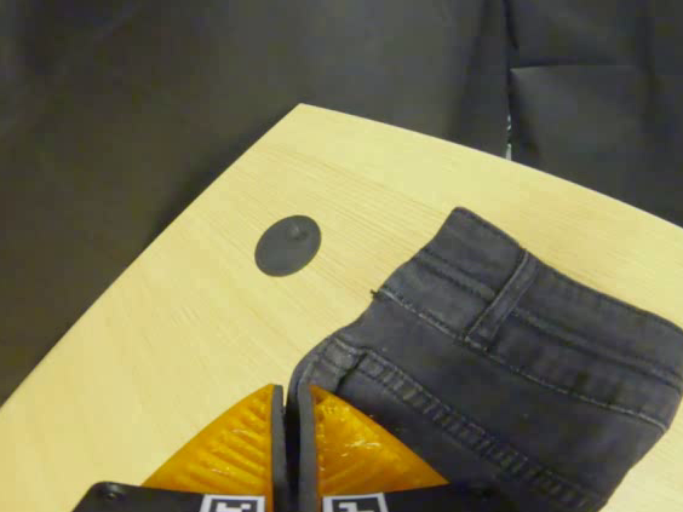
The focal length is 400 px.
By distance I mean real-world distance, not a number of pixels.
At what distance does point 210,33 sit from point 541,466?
16.55 inches

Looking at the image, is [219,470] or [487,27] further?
[487,27]

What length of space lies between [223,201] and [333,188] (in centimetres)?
11.4

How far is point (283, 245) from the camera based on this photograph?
0.962 feet

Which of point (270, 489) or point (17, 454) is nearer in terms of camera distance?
point (270, 489)

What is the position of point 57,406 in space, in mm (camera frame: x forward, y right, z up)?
(277, -267, -176)

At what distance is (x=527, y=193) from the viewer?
24.1cm

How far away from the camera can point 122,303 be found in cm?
32.3

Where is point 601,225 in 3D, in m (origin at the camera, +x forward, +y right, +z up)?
(0.207, 0.167, 0.018)

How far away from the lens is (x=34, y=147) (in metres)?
0.216

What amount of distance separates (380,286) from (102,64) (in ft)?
0.919

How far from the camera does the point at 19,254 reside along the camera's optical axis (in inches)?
9.76

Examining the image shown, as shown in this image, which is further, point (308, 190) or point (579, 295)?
point (308, 190)

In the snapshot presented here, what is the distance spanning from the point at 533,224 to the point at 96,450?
38.1 centimetres

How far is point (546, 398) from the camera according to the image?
15.5 centimetres

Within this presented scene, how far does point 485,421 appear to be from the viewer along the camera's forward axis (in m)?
0.160

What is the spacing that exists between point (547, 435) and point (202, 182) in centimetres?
37.1

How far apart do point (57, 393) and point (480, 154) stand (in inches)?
17.91

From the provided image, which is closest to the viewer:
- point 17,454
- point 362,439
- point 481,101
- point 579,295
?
point 362,439

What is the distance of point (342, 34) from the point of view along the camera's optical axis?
1.190ft

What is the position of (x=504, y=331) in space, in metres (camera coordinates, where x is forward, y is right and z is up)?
(0.184, 0.084, -0.044)

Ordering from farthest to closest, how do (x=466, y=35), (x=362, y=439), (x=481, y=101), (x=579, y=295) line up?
(x=481, y=101)
(x=466, y=35)
(x=579, y=295)
(x=362, y=439)

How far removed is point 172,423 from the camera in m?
0.234
